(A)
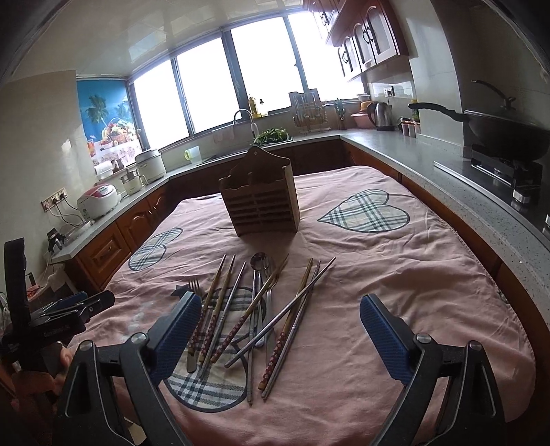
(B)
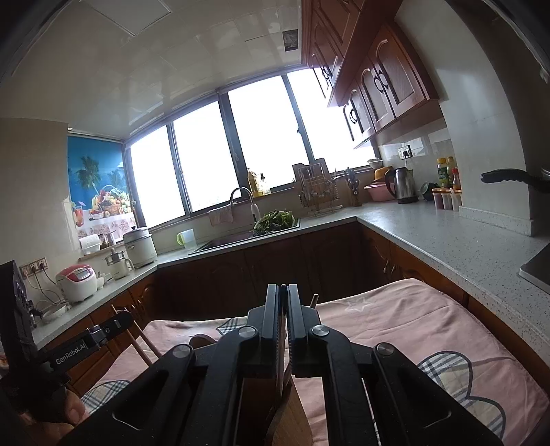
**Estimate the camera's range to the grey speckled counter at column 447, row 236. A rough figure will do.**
About 49 cm.

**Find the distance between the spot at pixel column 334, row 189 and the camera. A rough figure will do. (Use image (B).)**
About 154 cm.

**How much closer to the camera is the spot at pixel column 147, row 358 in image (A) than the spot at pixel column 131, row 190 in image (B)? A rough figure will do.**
196 cm.

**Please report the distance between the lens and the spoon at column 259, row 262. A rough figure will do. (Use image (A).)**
About 36 cm.

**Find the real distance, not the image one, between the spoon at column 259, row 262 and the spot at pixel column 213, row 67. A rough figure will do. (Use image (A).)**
About 240 cm.

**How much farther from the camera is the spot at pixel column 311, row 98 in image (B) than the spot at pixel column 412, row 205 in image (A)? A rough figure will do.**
135 cm.

